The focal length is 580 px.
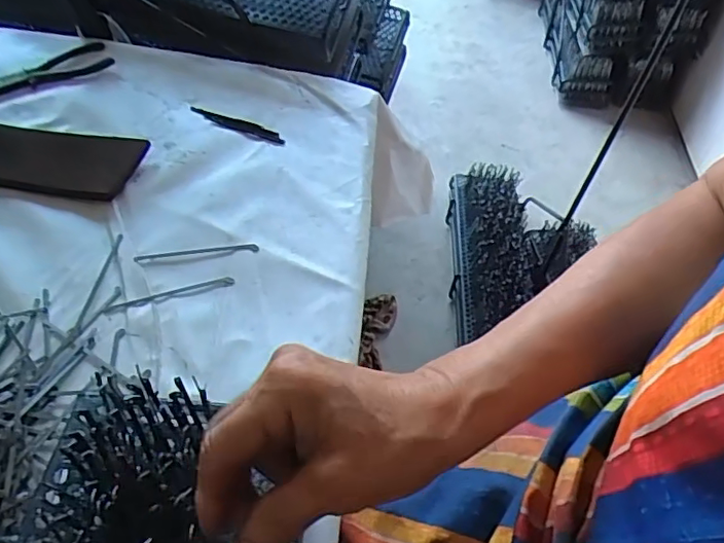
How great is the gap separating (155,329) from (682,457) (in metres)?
0.409

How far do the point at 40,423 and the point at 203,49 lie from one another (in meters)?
0.525

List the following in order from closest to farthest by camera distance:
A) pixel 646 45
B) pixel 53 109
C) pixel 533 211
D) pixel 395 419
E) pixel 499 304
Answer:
pixel 395 419, pixel 53 109, pixel 499 304, pixel 533 211, pixel 646 45

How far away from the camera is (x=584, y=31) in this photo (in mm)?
1643

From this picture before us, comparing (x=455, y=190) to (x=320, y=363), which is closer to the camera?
(x=320, y=363)

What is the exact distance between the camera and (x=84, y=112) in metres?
0.668

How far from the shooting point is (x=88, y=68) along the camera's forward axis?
28.26 inches

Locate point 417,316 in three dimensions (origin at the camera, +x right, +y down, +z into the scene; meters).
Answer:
(0.112, 0.091, 1.191)

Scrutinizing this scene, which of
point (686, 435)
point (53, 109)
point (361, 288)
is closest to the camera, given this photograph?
point (686, 435)

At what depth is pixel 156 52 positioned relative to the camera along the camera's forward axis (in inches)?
29.52

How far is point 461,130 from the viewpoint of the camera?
1.632m

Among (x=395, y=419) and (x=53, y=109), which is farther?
(x=53, y=109)

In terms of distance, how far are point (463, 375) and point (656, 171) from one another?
1594mm

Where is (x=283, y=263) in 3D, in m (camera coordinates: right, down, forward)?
(-0.073, -0.007, 0.541)

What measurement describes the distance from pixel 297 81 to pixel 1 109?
34.2 centimetres

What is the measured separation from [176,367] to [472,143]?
1.284 meters

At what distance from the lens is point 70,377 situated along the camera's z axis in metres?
0.457

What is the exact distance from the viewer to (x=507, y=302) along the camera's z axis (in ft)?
3.486

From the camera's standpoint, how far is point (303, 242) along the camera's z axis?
0.566 metres

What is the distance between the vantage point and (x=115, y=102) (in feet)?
2.258

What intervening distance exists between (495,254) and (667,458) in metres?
0.959

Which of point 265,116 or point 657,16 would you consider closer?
point 265,116

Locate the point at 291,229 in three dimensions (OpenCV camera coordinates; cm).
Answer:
(-6.9, -4.1, 57.5)
